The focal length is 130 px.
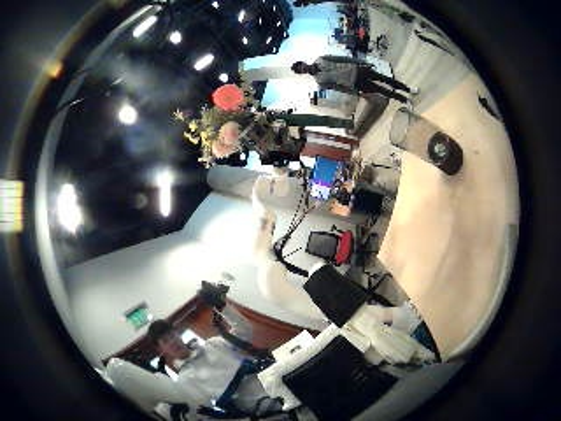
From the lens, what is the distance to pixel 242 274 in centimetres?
176.6

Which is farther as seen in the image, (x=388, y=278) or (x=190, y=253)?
(x=190, y=253)

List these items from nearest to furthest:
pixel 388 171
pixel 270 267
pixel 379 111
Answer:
1. pixel 270 267
2. pixel 388 171
3. pixel 379 111

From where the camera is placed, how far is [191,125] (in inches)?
11.76

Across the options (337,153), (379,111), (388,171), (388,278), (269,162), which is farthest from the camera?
(337,153)

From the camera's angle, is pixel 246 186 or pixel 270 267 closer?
pixel 270 267

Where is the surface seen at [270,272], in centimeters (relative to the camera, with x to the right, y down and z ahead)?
(-1.8, 20.1, 38.3)

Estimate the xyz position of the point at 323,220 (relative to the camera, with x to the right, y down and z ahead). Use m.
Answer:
(0.923, 0.250, 2.532)

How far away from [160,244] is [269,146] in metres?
2.765

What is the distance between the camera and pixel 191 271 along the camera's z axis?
1607 millimetres

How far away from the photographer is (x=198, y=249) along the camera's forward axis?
2.035m

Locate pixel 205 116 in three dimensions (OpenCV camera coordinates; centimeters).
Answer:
(-21.2, -27.2, 31.6)

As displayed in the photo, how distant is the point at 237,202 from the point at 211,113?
2819mm

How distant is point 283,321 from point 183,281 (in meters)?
1.372

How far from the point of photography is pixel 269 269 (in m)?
0.391

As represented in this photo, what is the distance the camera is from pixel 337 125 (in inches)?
11.06

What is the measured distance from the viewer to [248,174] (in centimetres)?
275.5

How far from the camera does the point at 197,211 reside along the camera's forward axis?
282.7 cm

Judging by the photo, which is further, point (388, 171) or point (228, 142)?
point (388, 171)

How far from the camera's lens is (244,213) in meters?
2.772

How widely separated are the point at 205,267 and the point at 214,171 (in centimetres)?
217.9

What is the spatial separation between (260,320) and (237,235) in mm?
1470

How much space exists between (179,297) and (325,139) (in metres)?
4.672
